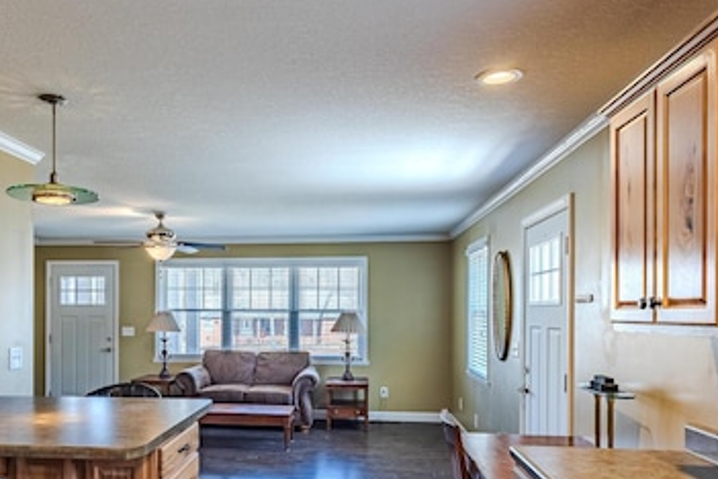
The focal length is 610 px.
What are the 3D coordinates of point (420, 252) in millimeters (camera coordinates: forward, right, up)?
(7860, 726, -199)

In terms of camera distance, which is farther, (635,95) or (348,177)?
(348,177)

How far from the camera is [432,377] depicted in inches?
301

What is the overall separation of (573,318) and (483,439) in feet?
2.91

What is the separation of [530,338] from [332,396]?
3.42 meters

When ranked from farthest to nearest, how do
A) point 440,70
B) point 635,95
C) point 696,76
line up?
point 440,70 → point 635,95 → point 696,76

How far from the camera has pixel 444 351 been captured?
7.74 metres

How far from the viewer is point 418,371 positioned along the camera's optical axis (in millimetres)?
7667

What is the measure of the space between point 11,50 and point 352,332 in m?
5.61

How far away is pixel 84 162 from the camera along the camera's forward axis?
153 inches

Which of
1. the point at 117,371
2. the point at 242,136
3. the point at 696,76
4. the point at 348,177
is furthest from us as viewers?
the point at 117,371

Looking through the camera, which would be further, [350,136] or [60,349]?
[60,349]

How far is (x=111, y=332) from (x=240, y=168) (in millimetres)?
4733

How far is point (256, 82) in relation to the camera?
262cm

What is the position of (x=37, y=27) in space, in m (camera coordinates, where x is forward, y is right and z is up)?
(2.02, -1.09, 0.71)

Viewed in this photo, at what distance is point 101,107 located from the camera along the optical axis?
9.28ft

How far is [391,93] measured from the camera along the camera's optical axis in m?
2.80

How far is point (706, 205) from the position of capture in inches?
66.1

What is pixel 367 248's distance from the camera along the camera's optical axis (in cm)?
789

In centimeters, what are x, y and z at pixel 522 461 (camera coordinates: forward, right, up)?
(207, 54, -75)

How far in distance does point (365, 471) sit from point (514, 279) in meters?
2.03

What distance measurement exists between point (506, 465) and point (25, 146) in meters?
3.05

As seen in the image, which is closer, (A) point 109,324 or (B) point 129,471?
(B) point 129,471
